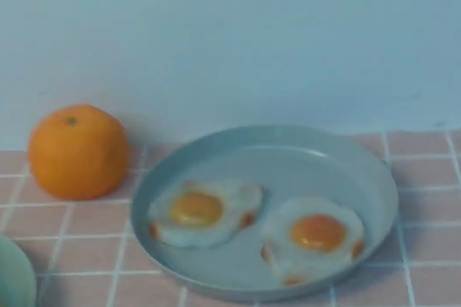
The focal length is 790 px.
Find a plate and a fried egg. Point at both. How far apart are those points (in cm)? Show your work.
Plate: pixel (306, 162), depth: about 59.0 cm
Fried egg: pixel (202, 210), depth: about 55.8 cm
Offset in the image plane: about 8.7 cm
Depth offset = 59.0 - 55.8 = 3.2 cm
Straight-line distance = sqrt(offset in the image plane^2 + depth offset^2) = sqrt(8.7^2 + 3.2^2) = 9.3 cm
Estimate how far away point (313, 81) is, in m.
0.594
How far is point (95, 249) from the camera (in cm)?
55.4
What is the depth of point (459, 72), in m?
0.577
